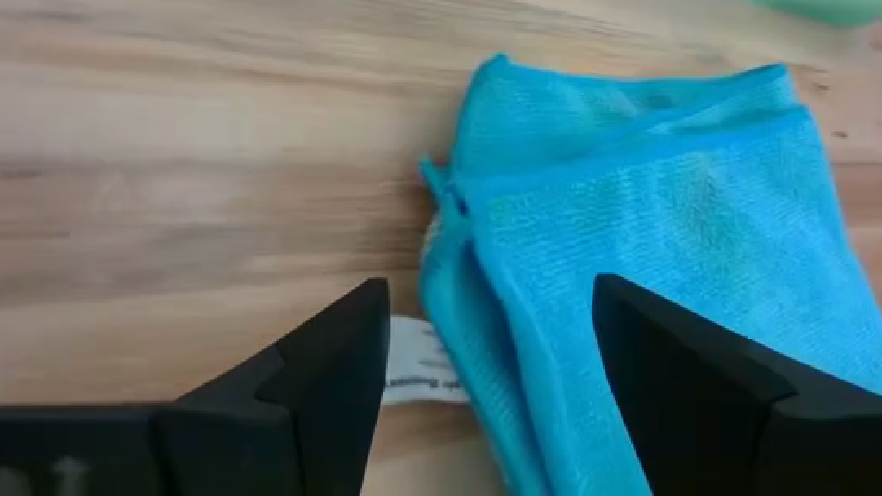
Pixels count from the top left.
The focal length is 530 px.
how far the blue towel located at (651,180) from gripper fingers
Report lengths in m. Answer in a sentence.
Right now, the blue towel located at (651,180) is 0.084 m from the gripper tips.
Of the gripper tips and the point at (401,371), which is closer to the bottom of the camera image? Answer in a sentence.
The point at (401,371) is closer to the bottom edge than the gripper tips.
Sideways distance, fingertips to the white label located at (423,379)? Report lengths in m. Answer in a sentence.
The off-center distance of the white label located at (423,379) from the gripper centerline is 0.014 m to the left.
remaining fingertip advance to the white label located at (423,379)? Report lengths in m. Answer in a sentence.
Projected onto the approach axis, the distance from the fingertips to the white label located at (423,379) comes to 0.011 m.
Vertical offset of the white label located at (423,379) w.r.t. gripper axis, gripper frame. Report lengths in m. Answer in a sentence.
Measured in the wrist cam image, the white label located at (423,379)'s vertical distance from the end effector's aim line is 0.028 m down.
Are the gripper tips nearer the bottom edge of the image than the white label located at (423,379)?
No.
